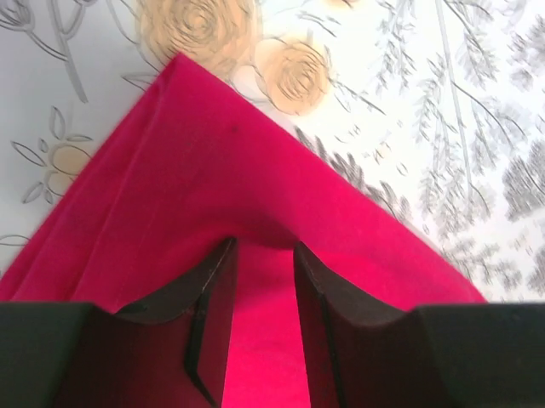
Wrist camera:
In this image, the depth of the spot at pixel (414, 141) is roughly 6 in.
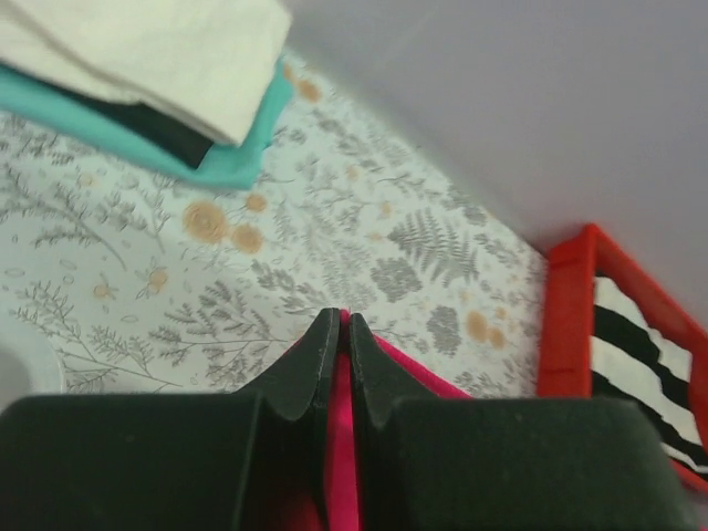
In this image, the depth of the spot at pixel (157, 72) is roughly 13 in.
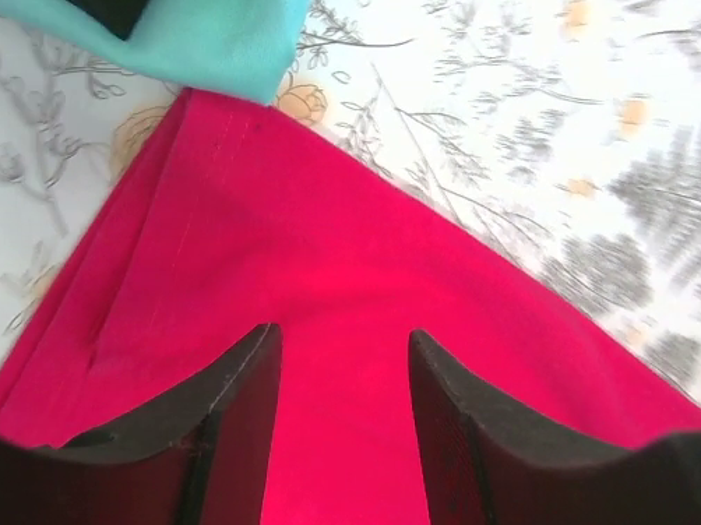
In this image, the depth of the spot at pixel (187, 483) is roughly 3 in.
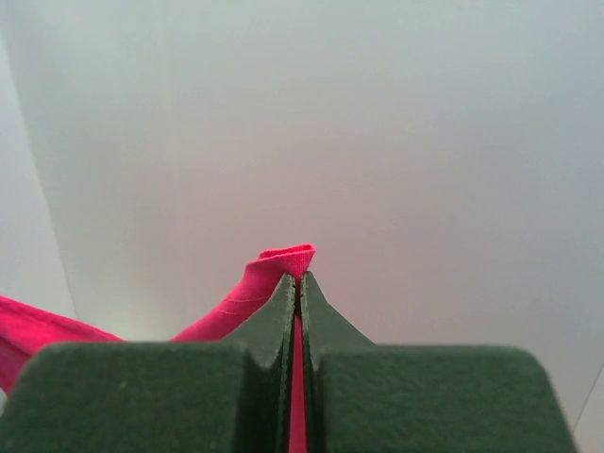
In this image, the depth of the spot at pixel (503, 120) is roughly 21 in.
